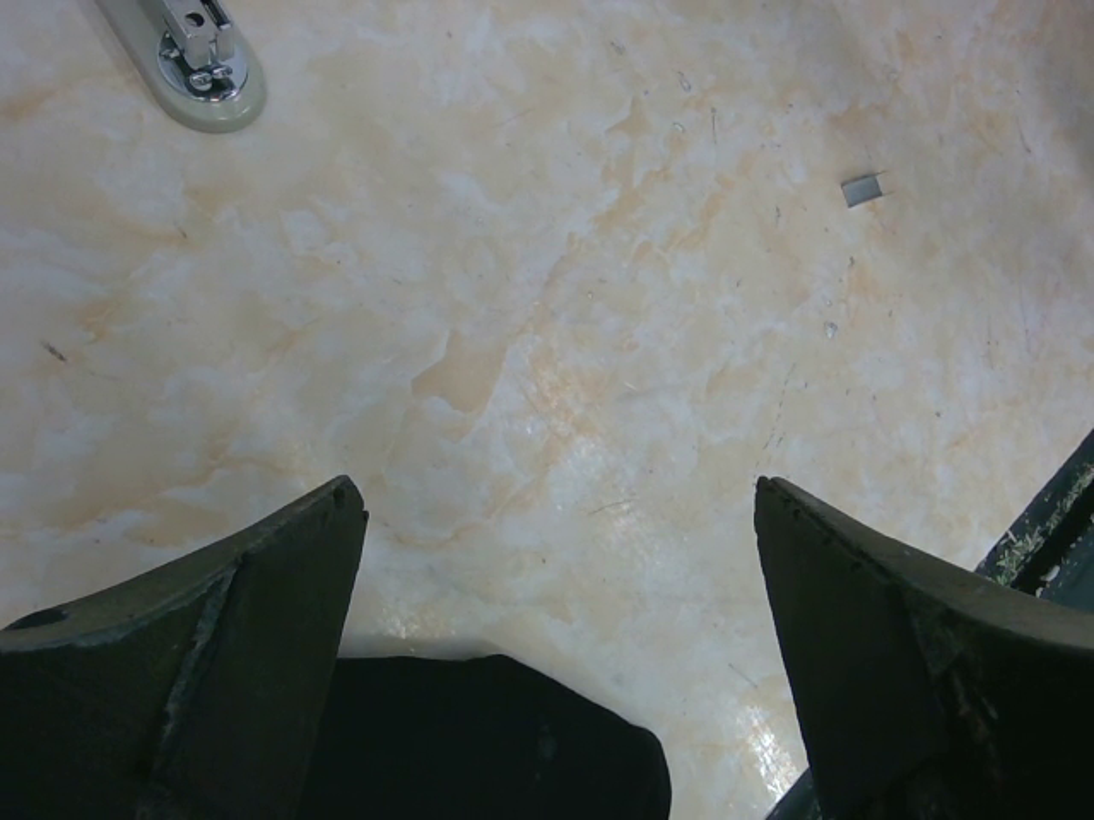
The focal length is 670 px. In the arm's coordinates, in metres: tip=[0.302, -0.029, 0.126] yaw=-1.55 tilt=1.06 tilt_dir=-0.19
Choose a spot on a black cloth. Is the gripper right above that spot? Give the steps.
Black cloth: at (484, 738)
Where the gripper would land: (456, 504)
Gap right in the image ≈ 0.009 m
Gap up in the image ≈ -0.084 m
Image right, in the arm's axes = (cos(yaw), sin(yaw)) = (cos(-1.55), sin(-1.55)) = (0.021, -1.000)
Image up, in the arm's axes = (-sin(yaw), cos(yaw)) = (1.000, 0.021)
Move = gap right × image right + gap up × image up = 0.009 × (0.021, -1.000) + (-0.084) × (1.000, 0.021) = (-0.084, -0.011) m
New position = tip + move = (0.302, -0.029) + (-0.084, -0.011) = (0.218, -0.040) m
Length of the move = √((-0.084)² + (-0.011)²) = 0.085 m
Lined up (within 0.02 m)? 0.085 ≥ 0.02, so no
